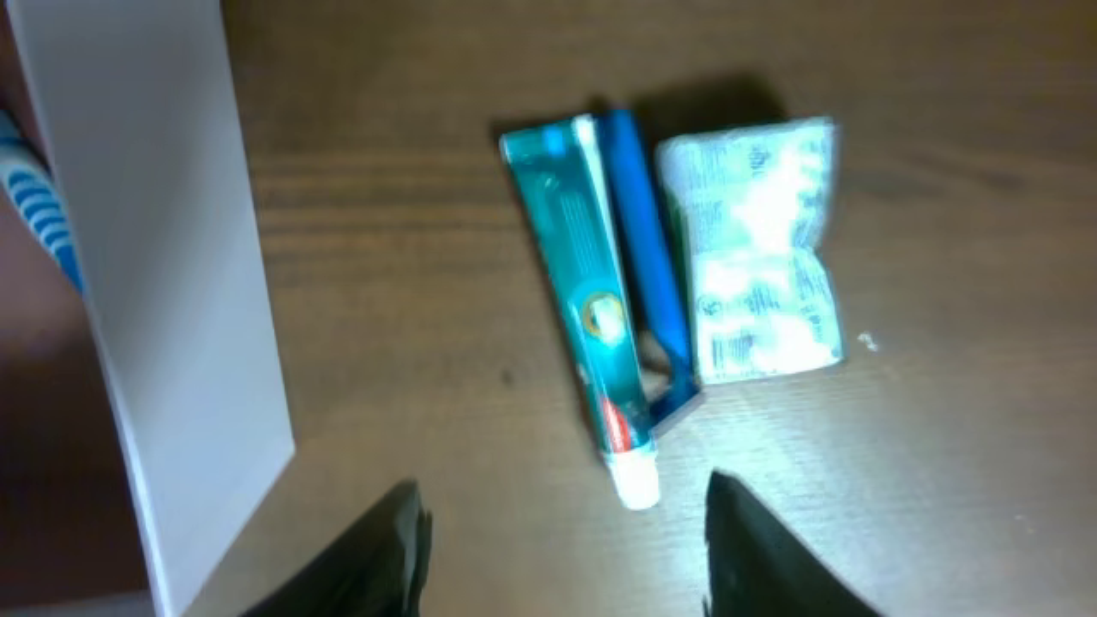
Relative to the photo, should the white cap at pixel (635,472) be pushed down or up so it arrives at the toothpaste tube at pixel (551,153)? up
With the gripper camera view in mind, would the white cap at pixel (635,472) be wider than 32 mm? no
